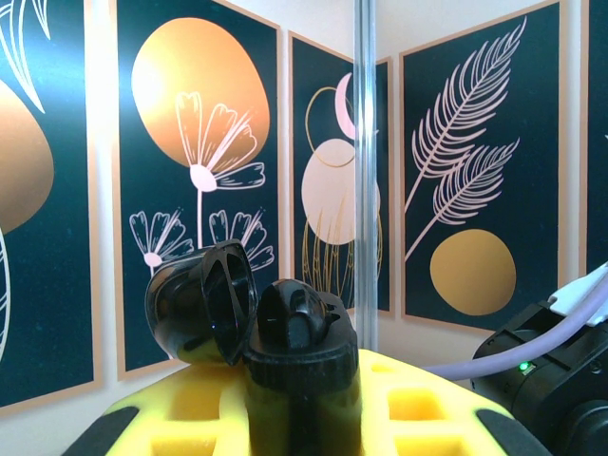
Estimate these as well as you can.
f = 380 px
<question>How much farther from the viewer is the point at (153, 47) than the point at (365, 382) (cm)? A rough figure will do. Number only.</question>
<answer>51</answer>
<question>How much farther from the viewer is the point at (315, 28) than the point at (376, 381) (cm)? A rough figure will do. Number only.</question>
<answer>76</answer>
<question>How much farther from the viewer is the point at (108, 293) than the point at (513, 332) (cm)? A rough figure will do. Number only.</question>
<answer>32</answer>
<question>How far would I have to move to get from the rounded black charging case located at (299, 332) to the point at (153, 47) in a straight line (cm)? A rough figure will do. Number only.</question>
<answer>64</answer>
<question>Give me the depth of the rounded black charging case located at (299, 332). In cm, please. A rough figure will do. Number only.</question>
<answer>6</answer>
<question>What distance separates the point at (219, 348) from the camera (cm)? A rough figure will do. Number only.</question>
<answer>7</answer>
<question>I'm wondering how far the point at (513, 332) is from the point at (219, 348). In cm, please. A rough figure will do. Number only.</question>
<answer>21</answer>
